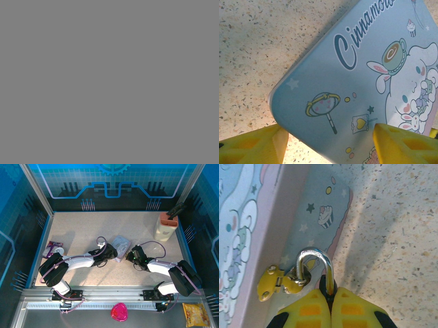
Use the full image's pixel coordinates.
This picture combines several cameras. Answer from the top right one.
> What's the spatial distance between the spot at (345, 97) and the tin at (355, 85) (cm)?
1.3 cm
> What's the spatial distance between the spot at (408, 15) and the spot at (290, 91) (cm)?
13.2 cm
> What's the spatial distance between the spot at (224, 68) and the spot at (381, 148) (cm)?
13.9 cm
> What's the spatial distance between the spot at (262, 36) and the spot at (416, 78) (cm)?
15.8 cm
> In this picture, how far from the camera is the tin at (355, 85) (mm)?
97 mm
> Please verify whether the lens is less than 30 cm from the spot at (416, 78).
yes
